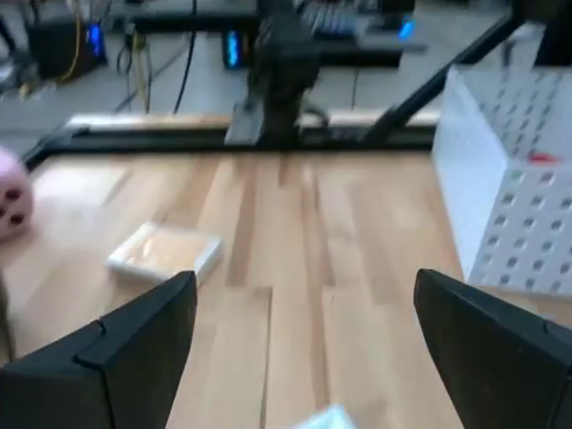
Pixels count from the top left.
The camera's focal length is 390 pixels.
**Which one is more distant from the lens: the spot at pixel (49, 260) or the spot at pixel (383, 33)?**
the spot at pixel (383, 33)

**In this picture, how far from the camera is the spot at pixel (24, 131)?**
299cm

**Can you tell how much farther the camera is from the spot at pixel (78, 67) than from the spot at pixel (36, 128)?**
116cm

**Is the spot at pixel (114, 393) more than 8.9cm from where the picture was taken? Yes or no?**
no

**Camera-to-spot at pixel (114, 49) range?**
468cm

